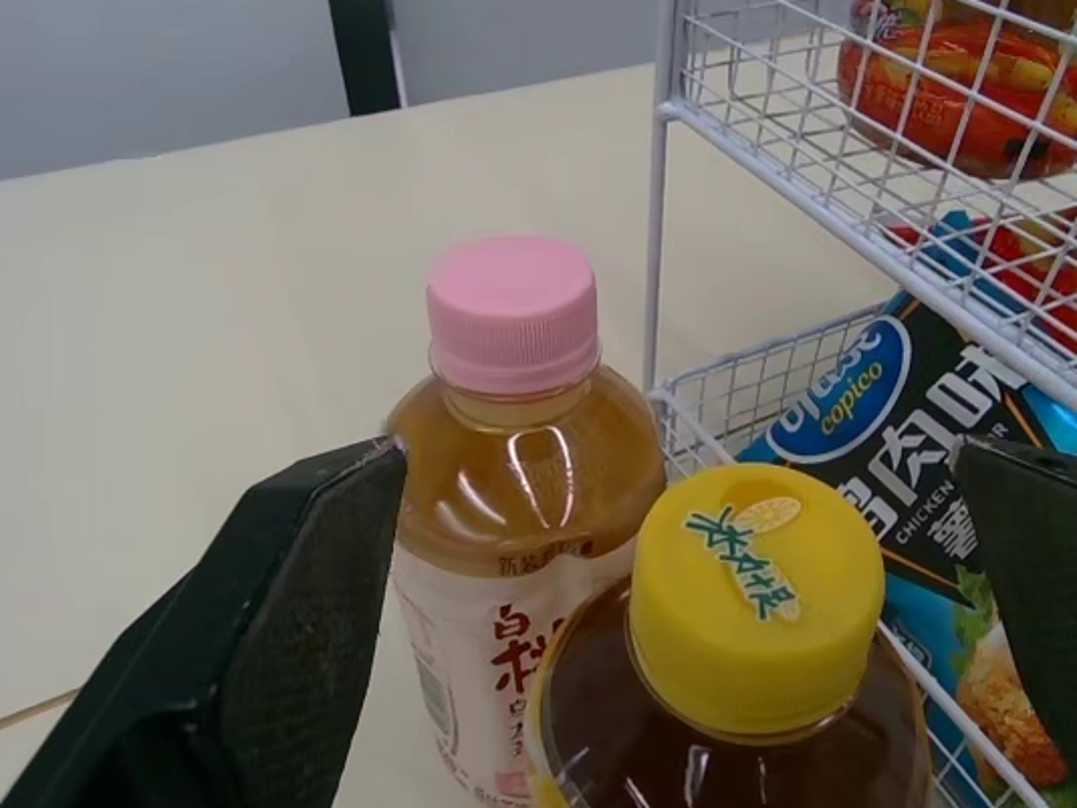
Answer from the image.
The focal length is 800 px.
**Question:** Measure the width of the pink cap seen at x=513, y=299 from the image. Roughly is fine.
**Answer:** A gripper closing on the pink cap seen at x=513, y=299 needs an opening of about 1 in.

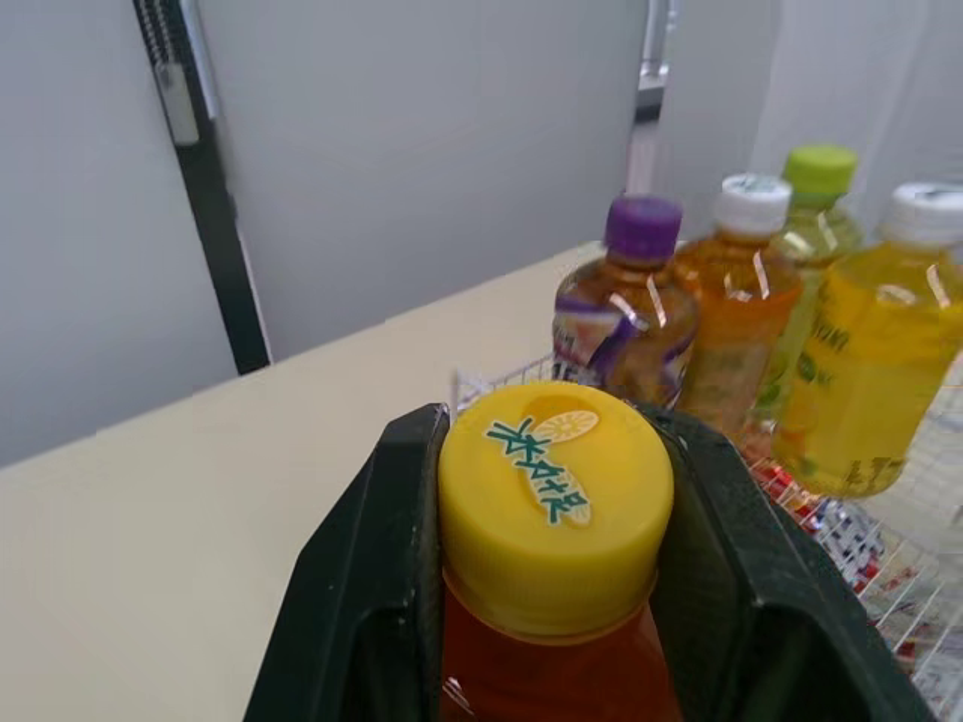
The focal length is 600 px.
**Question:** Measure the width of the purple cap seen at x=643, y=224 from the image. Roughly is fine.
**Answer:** A gripper closing on the purple cap seen at x=643, y=224 needs an opening of about 1 in.

